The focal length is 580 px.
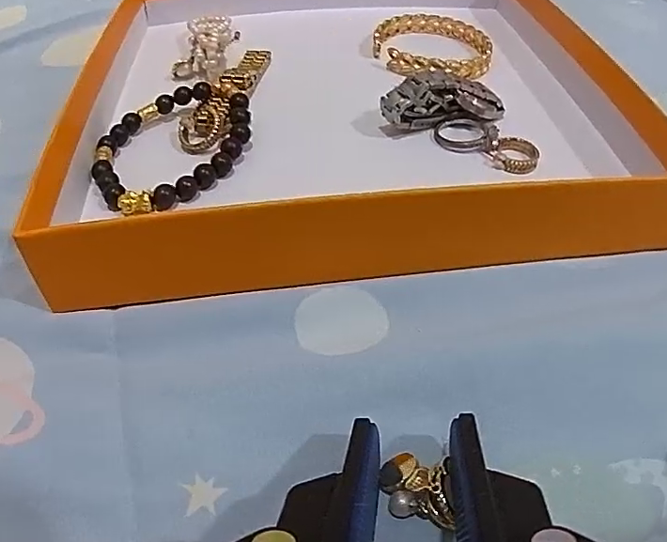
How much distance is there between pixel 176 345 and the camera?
0.148 metres

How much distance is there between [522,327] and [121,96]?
0.191m

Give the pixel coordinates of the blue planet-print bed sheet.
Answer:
(506, 332)

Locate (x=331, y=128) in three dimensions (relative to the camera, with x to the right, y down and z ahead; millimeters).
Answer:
(-2, -54, 216)

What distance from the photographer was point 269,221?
0.465 ft

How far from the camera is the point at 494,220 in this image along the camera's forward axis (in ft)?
0.496

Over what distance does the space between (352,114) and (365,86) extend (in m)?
0.024

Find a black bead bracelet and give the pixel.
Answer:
[173,145]

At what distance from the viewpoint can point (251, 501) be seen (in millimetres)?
120

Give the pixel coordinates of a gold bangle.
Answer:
(436, 46)

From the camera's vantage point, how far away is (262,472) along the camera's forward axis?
125 millimetres

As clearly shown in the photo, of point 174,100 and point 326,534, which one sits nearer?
point 326,534

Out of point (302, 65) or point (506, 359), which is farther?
point (302, 65)

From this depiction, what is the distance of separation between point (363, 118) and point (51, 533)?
0.178 meters

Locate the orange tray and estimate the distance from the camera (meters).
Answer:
(356, 239), 0.150 meters

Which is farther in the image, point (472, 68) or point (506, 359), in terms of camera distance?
point (472, 68)

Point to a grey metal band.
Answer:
[436,102]

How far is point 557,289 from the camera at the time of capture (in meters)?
0.159

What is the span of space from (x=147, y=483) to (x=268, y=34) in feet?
0.738

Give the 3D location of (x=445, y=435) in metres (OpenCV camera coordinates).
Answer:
(0.026, 0.039, 0.130)

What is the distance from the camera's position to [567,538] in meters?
0.072

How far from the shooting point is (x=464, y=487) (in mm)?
90
